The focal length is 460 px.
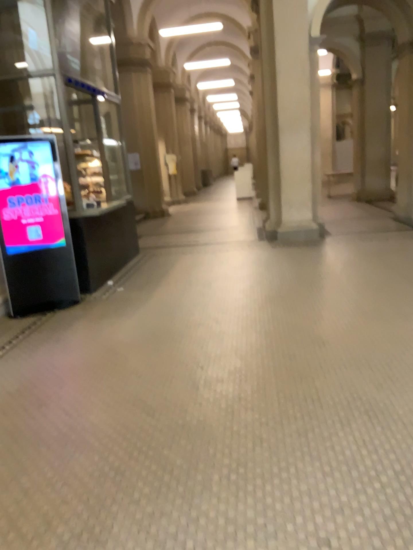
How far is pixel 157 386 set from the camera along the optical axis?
308cm

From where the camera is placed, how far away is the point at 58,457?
2.39 m

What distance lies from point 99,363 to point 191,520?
6.01 ft

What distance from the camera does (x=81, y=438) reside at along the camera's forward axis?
2549 mm

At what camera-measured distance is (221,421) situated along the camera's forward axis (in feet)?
8.56

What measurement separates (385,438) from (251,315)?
6.70 ft

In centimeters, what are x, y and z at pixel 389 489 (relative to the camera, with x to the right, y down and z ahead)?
(78, 93, 198)

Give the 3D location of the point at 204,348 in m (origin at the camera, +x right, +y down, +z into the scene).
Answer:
(-0.02, 0.59, 3.65)

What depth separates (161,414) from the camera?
2.73m

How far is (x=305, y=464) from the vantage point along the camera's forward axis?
2178 mm

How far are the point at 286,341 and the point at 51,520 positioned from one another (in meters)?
2.16

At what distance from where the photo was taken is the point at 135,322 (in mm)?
4363

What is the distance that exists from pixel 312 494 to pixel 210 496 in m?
0.44

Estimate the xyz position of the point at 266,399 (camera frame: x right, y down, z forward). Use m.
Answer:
(0.36, 0.77, 2.79)

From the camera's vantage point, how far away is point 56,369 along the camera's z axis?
3477mm

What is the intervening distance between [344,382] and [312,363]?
339 millimetres

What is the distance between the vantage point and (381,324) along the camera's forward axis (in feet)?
12.6
